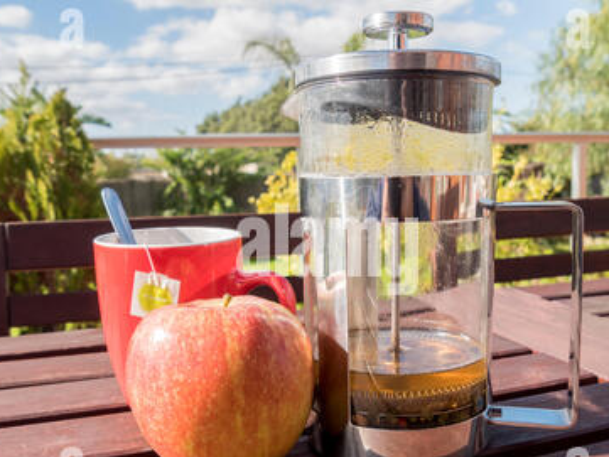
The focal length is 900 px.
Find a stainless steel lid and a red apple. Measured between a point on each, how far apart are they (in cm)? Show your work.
Stainless steel lid: at (398, 53), depth ≈ 44.2 cm
Red apple: at (220, 385), depth ≈ 42.6 cm
Difference across the image ≈ 18.2 cm
Depth difference = 44.2 − 42.6 = 1.6 cm
Total distance = √(difference across the image² + depth difference²) = √(18.2² + 1.6²) = 18.3 cm
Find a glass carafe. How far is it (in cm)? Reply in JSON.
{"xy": [405, 252], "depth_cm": 48.4}
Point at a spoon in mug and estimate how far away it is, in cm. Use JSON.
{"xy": [117, 215], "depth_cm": 54.2}
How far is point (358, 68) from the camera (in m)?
0.447
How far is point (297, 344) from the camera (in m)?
0.449
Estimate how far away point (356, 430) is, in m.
0.462
